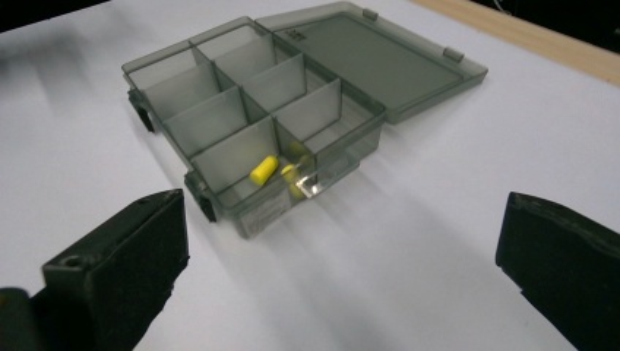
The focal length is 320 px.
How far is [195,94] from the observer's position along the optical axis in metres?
0.28

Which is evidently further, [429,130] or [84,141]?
[84,141]

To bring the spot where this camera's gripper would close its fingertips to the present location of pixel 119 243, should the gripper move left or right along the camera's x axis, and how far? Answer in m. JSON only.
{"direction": "left", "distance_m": 0.046}

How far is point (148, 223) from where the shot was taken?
0.227ft

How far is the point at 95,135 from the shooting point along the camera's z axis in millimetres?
288

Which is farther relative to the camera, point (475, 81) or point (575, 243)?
point (475, 81)

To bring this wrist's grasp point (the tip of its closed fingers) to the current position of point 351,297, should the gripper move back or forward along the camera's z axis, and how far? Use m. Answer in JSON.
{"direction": "forward", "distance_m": 0.073}

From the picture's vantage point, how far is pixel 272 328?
0.582ft

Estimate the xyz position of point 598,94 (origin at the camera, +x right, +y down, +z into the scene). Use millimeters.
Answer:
(251, -70, 274)

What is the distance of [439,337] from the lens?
6.63 inches

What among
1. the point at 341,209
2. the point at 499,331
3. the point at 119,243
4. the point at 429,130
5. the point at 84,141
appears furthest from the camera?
the point at 84,141

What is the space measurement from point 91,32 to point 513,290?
0.53 m

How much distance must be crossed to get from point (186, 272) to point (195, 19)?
34.8cm

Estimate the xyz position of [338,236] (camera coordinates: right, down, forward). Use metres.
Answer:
(0.019, 0.040, 0.210)

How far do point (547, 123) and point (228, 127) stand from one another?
0.859 ft

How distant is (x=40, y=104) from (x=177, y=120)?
8.01 inches

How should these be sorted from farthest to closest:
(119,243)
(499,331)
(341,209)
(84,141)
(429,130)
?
(84,141), (429,130), (341,209), (499,331), (119,243)

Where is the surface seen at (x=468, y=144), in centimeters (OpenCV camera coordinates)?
(12.6, -2.5, 25.1)

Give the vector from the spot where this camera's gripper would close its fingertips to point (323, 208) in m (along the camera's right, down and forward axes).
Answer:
(0.001, 0.017, 0.112)

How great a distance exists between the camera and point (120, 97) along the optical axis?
0.32 m

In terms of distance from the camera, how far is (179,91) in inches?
10.67

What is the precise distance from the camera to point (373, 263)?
0.647ft

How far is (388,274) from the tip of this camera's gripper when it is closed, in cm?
10.4

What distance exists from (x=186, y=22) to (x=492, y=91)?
0.37 metres

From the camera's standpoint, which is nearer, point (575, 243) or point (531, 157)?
point (575, 243)

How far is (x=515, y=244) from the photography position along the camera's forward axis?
8.1cm

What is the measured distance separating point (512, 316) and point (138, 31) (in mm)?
483
